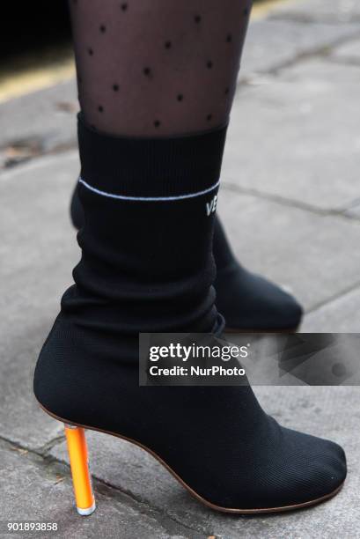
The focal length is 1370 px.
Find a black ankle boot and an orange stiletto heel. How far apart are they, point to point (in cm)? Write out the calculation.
Black ankle boot: at (166, 297), depth: about 92.1 cm
Orange stiletto heel: at (80, 469), depth: about 95.9 cm
Difference across the image: about 13.6 cm
Depth difference = 95.9 - 92.1 = 3.8 cm
Straight-line distance = sqrt(difference across the image^2 + depth difference^2) = sqrt(13.6^2 + 3.8^2) = 14.1 cm
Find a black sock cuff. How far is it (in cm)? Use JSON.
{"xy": [150, 163], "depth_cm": 89.5}
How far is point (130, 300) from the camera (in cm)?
92.0
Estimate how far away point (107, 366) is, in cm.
94.7
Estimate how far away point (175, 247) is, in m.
0.922
